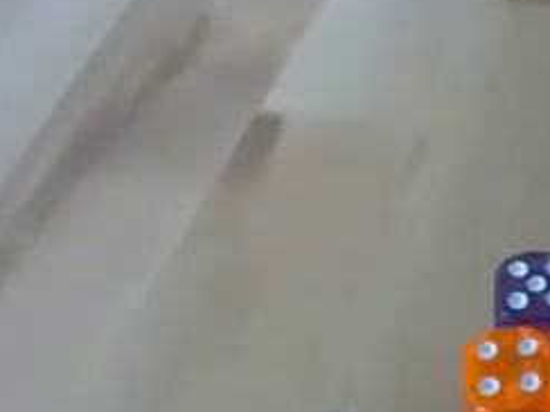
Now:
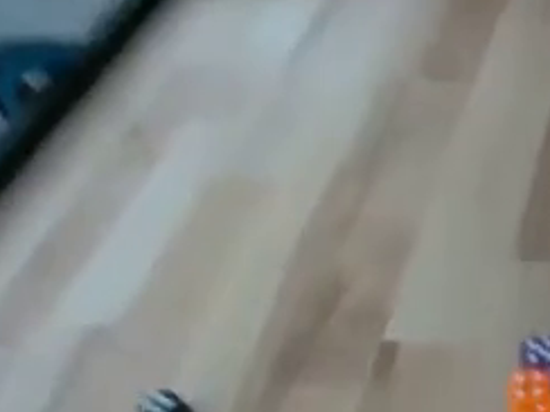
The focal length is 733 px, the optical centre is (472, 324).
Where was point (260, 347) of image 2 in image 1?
[55, 112]
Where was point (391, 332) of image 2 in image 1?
[275, 99]
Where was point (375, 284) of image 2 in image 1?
[262, 27]
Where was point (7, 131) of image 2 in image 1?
out of view
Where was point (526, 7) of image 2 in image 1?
out of view
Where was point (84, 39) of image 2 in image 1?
out of view
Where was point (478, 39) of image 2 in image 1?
out of view
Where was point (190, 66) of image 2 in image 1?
out of view
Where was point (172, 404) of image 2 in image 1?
out of view
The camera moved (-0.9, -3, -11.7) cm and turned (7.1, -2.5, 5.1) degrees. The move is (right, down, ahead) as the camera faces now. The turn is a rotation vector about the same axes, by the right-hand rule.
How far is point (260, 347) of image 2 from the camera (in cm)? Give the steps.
Match in image 1: (55, 112)
Lens distortion: small
Without the rotation = (55, 112) rotated by (-7.1, 2.5, -5.1) degrees = (93, 245)
Shift in x = 93 − 260 = -167 px
Pixels from centre = 93 − 472 = -379 px
Depth = (focal length × move right − pixels from centre × move ahead) ÷ shift = (733 × (-0.9) − (-379) × (-11.7)) ÷ (-167) = (-659.7 − 4434.3) ÷ (-167) = -5094 ÷ (-167) = 30.5 cm
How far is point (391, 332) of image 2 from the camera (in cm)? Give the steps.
Match in image 1: (275, 99)
Lens distortion: small
Without the rotation = (275, 99) rotated by (-7.1, 2.5, -5.1) degrees = (299, 213)
Shift in y = 213 − 332 = -119 px
Pixels from centre = 213 − 324 = -111 px
Depth = (focal length × move down − pixels from centre × move ahead) ÷ shift = (733 × (-3) − (-111) × (-11.7)) ÷ (-119) = (-2199 − 1298.7) ÷ (-119) = -3497.7 ÷ (-119) = 29.4 cm
